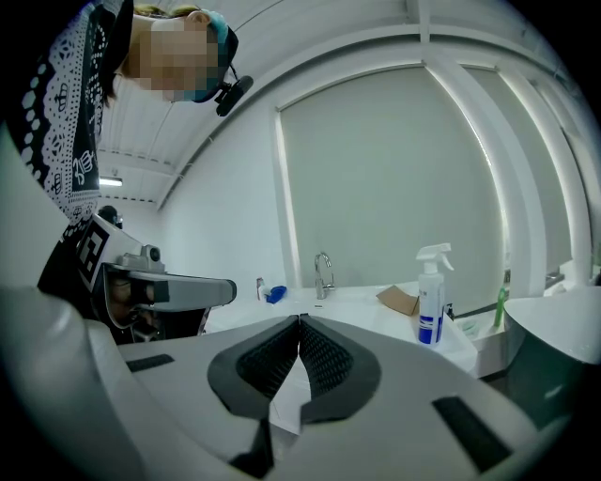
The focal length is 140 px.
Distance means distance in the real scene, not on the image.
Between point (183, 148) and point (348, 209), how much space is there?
8.947 ft

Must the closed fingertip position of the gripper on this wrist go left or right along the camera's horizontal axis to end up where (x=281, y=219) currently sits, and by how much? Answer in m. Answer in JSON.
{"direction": "left", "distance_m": 0.131}

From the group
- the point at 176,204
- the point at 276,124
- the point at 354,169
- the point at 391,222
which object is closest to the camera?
the point at 391,222

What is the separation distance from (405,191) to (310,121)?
983 millimetres

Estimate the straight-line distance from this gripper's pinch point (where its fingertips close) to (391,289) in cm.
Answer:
64.9

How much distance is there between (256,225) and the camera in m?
1.03

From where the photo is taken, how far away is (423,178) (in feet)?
2.16

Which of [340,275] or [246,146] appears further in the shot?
[246,146]

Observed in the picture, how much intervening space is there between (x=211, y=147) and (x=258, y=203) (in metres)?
1.40

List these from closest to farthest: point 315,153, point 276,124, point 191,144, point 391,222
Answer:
point 391,222 < point 315,153 < point 276,124 < point 191,144

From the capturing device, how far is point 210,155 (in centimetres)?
147.5

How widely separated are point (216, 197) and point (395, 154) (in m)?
1.65

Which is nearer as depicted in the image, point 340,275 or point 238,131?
point 340,275

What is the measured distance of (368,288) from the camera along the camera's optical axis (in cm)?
65.5

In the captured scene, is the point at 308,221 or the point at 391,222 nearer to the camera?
the point at 391,222

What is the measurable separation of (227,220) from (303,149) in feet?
3.02

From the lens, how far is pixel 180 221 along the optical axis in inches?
74.35

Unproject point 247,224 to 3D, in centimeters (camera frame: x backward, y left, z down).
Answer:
(-108.6, 43.0, -15.3)

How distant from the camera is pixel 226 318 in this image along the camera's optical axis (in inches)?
22.47

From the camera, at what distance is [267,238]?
98.7 cm

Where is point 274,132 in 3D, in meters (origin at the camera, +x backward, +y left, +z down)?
(-1.069, 0.237, -1.008)

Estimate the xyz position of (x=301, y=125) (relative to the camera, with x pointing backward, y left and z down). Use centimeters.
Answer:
(-104.7, -1.0, -107.0)

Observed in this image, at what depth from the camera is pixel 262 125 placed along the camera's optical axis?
1052 mm

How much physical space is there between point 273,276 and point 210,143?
6.649ft

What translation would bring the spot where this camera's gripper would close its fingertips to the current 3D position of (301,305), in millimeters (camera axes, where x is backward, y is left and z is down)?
(-620, -13, 283)

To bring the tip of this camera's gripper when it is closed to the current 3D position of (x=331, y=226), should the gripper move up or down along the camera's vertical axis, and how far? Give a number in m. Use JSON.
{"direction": "up", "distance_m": 0.171}

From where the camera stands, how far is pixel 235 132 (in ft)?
4.08
